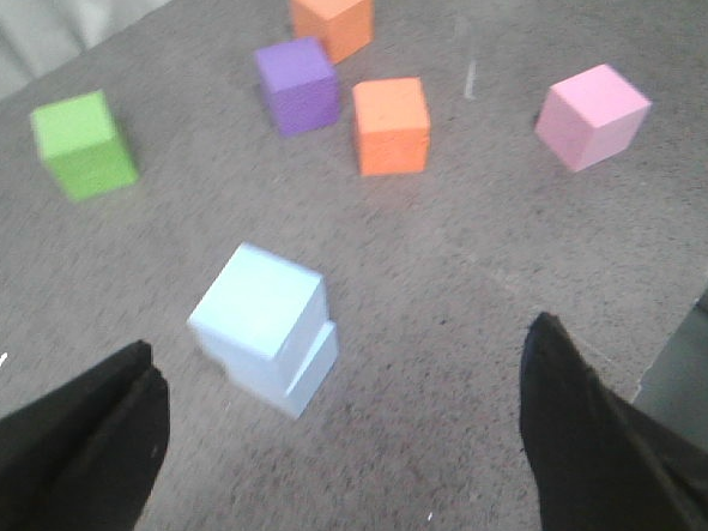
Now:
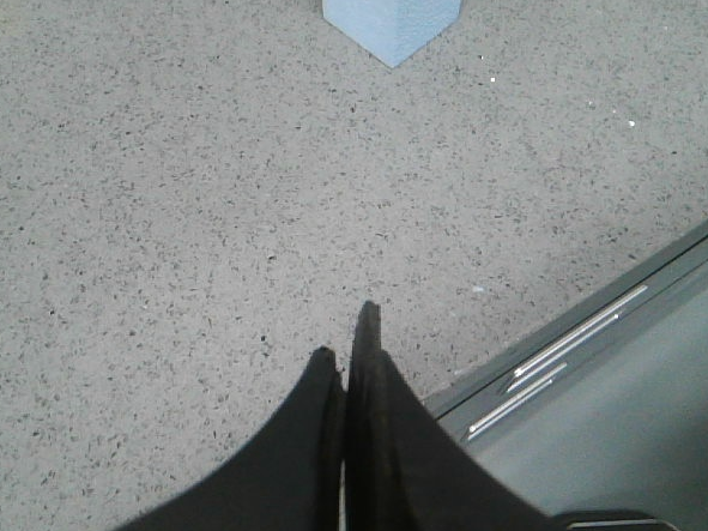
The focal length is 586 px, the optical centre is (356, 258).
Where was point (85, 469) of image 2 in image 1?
out of view
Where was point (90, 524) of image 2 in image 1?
out of view
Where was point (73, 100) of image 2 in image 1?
hidden
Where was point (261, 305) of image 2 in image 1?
out of view
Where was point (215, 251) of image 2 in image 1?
out of view
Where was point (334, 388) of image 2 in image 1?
on the gripper
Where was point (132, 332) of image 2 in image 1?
out of view
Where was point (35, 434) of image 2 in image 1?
out of view
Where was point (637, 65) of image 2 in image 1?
[480, 370]
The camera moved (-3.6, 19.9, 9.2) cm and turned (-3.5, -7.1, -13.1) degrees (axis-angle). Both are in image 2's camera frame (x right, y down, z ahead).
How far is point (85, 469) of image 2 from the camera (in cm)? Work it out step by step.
Match in image 1: out of view, so can't triangulate
Depth ≈ 24.5 cm
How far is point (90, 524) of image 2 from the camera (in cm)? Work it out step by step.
Match in image 1: out of view, so can't triangulate
Depth ≈ 23.6 cm
